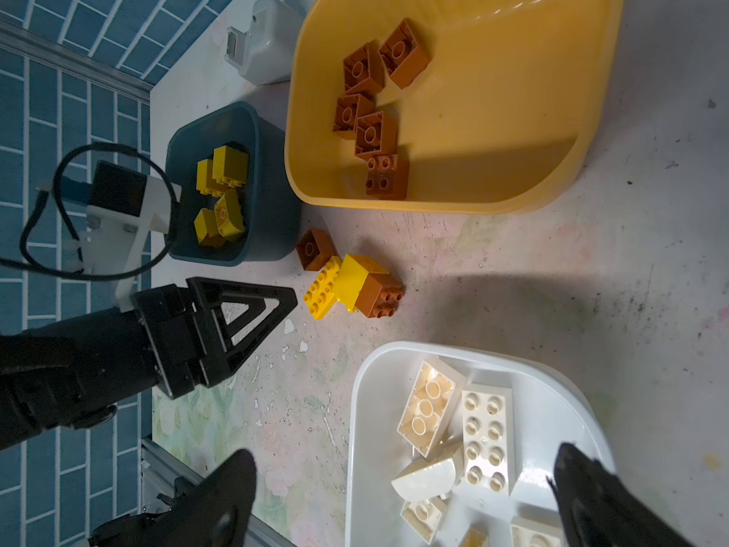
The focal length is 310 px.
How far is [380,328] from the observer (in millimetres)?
298

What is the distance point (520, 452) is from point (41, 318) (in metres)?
0.83

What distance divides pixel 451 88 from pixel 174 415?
2.295 ft

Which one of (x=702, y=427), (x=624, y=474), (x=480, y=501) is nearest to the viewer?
(x=702, y=427)

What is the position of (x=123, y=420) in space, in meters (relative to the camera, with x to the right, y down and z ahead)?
(-0.516, 0.301, 0.722)

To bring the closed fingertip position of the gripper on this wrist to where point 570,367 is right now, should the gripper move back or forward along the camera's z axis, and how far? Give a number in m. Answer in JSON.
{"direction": "forward", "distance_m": 0.097}

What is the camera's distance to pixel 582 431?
7.08 inches

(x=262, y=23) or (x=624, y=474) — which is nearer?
(x=624, y=474)

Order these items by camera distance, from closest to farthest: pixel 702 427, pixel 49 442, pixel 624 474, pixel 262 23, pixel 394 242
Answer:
pixel 702 427 < pixel 624 474 < pixel 394 242 < pixel 262 23 < pixel 49 442

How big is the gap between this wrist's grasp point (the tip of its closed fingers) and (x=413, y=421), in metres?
0.16

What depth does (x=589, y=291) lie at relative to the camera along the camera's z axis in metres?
0.18

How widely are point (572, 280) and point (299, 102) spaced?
267 mm

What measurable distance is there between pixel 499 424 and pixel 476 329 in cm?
6.5

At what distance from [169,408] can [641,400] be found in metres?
0.75

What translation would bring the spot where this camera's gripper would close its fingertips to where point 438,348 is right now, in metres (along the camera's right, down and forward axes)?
(0.037, -0.011, 0.091)

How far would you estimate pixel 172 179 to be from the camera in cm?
49.5

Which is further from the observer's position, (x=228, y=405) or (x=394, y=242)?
(x=228, y=405)

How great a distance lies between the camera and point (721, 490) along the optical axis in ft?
0.45

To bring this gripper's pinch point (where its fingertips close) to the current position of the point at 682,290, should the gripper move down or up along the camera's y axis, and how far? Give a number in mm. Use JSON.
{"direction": "up", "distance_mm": 46}

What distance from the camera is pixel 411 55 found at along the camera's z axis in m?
0.26

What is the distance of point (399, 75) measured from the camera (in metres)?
0.27

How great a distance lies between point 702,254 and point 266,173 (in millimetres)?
350

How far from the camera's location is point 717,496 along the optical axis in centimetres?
13.9

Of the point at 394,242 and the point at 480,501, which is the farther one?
the point at 394,242

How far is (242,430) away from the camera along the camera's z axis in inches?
18.15

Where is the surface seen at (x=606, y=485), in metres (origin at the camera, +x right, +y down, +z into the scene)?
(0.059, 0.048, 0.066)

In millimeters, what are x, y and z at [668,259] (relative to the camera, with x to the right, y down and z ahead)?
(176, -8, 158)
